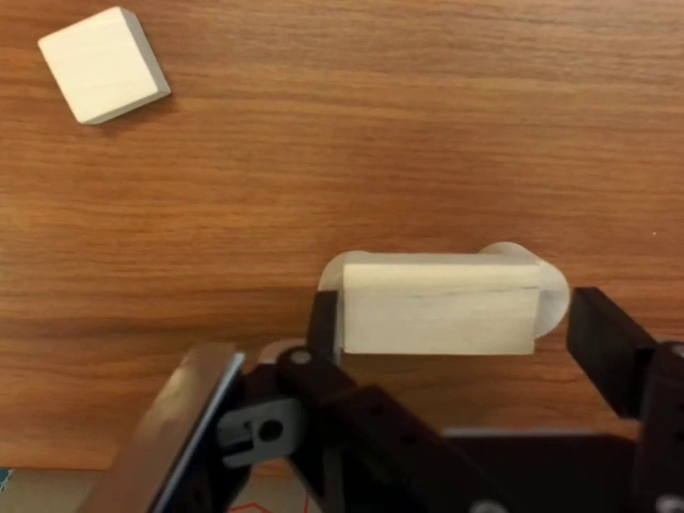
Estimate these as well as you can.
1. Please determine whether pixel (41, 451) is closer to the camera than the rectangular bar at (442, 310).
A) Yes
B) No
B) No
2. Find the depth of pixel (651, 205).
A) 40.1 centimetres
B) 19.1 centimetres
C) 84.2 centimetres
B) 19.1 centimetres
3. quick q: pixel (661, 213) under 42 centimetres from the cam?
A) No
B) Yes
B) Yes
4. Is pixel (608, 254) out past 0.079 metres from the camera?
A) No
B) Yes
B) Yes
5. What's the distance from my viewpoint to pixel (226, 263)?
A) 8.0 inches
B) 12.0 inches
A) 8.0 inches
